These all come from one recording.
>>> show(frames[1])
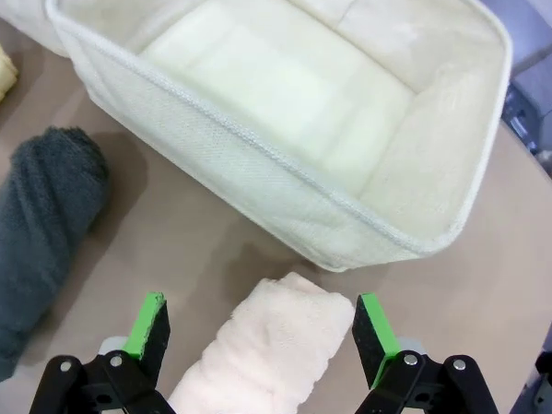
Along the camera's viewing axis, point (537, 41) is 127.1 centimetres out.
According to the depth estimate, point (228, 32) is 27.9 centimetres from the camera.
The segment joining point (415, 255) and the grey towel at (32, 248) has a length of 22.4 centimetres.
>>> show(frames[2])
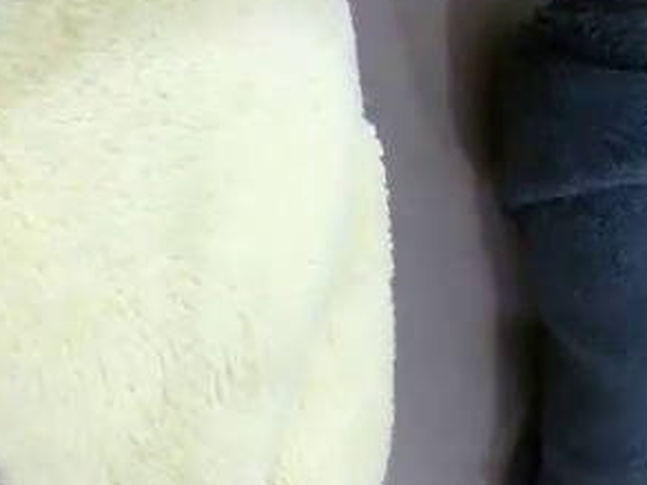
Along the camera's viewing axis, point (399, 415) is 23.1 centimetres out.
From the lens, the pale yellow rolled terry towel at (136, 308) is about 8.5 centimetres away.
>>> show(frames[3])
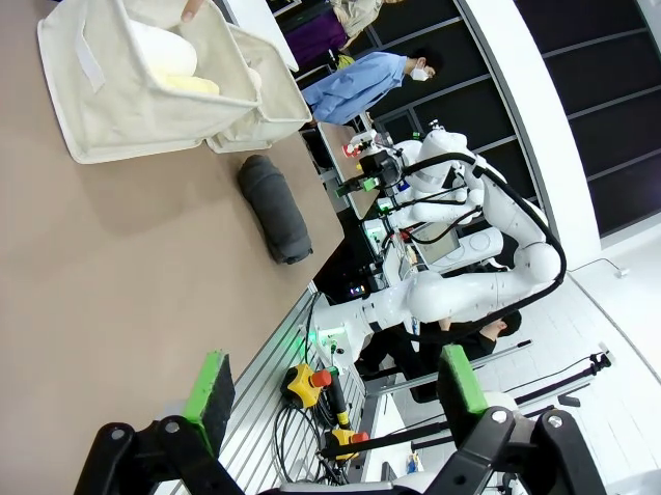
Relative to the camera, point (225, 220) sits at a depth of 59.2 centimetres.
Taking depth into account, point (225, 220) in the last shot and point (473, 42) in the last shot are 407.3 centimetres apart.
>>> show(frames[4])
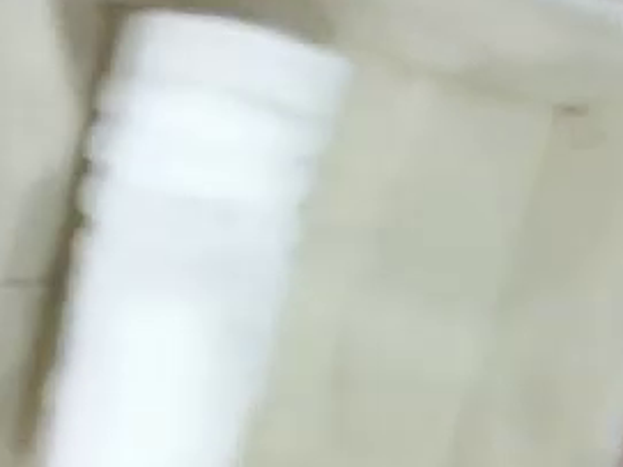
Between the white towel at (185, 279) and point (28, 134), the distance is 7.6 centimetres.
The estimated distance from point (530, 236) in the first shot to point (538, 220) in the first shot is 2.9 centimetres.
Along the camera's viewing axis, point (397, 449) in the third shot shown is 114.5 centimetres out.
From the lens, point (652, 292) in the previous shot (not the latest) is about 244.3 centimetres away.
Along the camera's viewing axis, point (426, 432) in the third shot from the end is 24.0 centimetres out.
